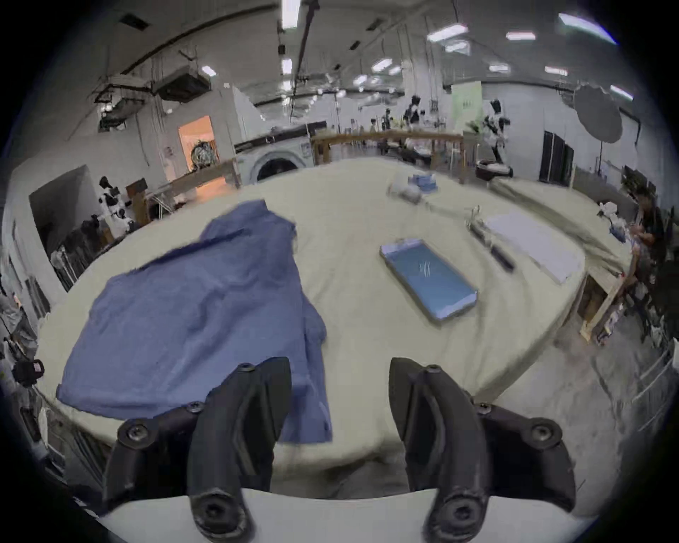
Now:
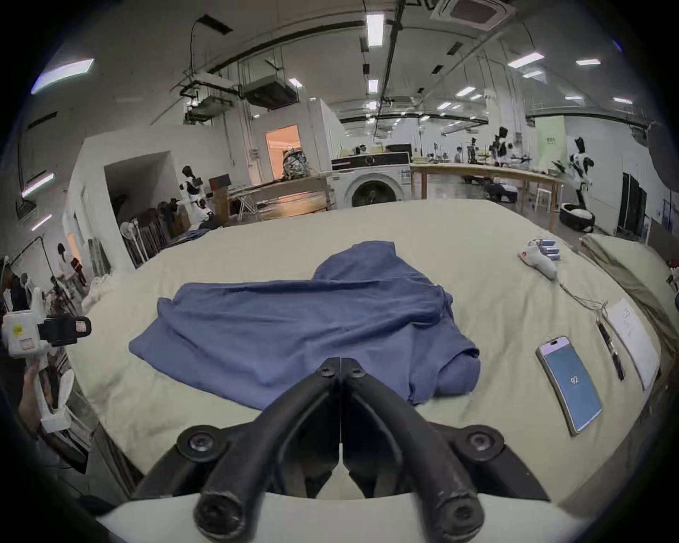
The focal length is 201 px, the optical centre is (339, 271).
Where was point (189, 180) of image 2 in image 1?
[106, 192]
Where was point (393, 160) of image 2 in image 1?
[293, 135]
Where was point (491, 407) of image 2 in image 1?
[320, 298]
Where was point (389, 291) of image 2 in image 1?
[251, 235]
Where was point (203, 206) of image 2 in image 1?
[122, 216]
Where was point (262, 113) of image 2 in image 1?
[175, 107]
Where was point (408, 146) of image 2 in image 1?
[324, 123]
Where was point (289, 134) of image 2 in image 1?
[202, 125]
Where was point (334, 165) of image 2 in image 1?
[237, 149]
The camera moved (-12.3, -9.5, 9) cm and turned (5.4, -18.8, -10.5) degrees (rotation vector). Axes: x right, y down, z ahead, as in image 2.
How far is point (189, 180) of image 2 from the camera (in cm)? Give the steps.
In image 1: (106, 192)
Lens distortion: too large to triangulate
Depth ≈ 287.4 cm
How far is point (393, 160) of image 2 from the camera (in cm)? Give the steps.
In image 1: (293, 135)
Lens distortion: too large to triangulate
Depth ≈ 128.1 cm
